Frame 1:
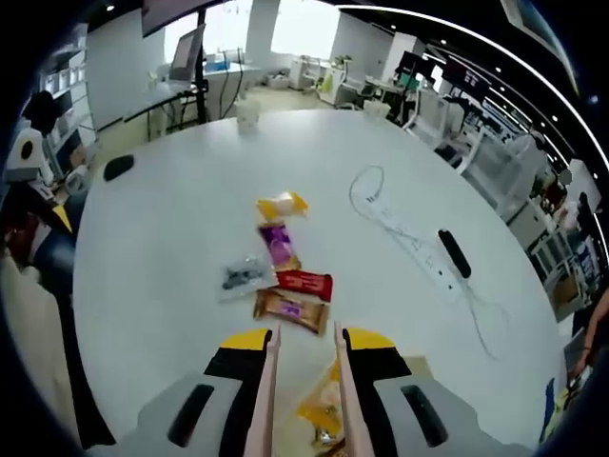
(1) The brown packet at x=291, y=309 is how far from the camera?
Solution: 8.6 inches
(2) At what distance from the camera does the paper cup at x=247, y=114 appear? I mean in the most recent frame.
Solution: 17.5 inches
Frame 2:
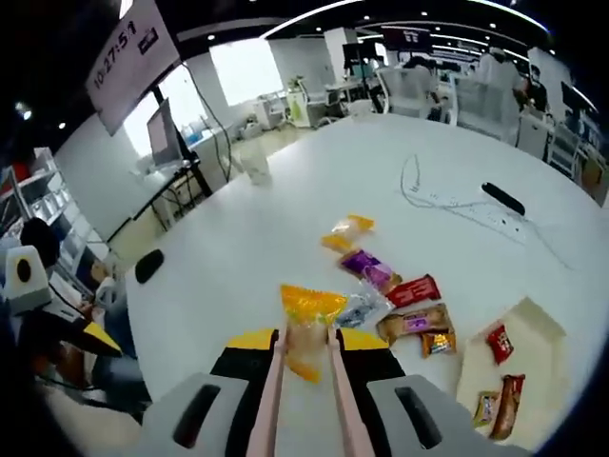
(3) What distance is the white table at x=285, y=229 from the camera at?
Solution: 14.1 inches
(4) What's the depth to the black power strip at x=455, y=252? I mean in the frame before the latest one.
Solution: 13.0 inches
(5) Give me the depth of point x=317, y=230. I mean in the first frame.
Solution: 12.5 inches
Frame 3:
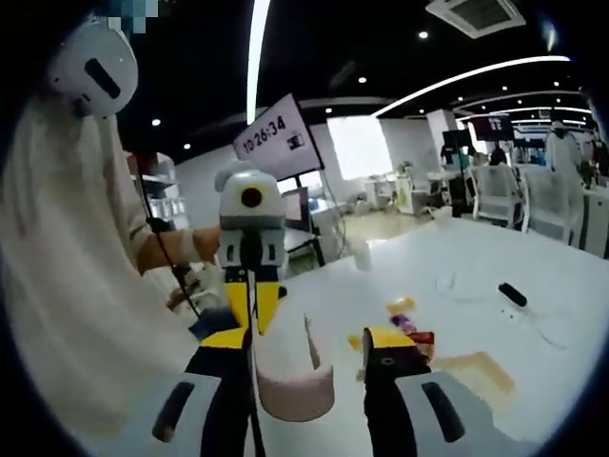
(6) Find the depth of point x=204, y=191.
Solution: 164.1 inches
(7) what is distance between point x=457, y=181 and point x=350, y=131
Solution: 119.0 inches
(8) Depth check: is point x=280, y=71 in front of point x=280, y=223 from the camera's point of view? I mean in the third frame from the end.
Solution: no
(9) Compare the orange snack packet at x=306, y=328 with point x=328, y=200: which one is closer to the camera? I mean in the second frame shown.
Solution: the orange snack packet at x=306, y=328
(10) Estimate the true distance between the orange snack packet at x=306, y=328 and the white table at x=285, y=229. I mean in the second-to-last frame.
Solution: 10.1 inches
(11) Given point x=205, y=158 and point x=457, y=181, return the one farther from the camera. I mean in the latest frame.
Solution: point x=205, y=158
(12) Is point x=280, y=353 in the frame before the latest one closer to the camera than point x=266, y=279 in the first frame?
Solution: yes
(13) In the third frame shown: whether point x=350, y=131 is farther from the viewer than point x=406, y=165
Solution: yes
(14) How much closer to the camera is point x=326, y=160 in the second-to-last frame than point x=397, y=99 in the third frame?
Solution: 122.4 inches
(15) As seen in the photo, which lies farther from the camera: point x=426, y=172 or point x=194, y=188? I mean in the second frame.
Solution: point x=194, y=188
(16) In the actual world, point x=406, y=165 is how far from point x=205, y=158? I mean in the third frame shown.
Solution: 174.1 inches
